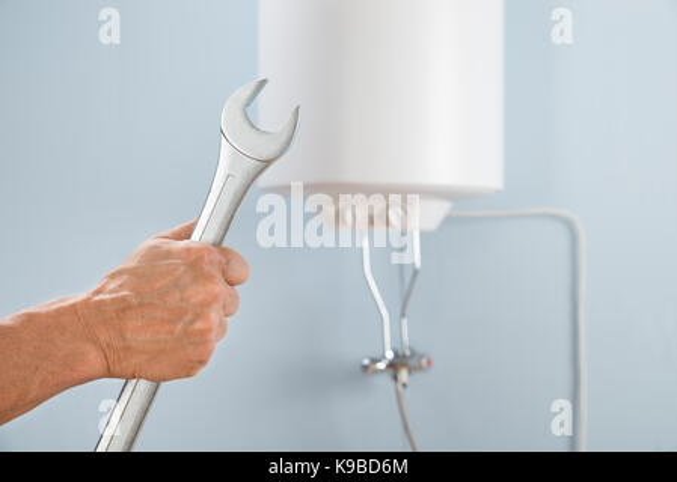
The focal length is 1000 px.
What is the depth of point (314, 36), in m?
0.889
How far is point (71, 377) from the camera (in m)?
0.700
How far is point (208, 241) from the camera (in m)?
0.700
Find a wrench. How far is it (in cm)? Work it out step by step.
Position in the image: (207, 229)
Edges: (113, 449), (264, 79)
Span in the image = √((264 − 113)² + (449 − 79)²) = 400 px
True span ≈ 28.0 cm
Depth = focal length × true span / span in the image = 1000 × 28.0 / 400 = 70.0 cm
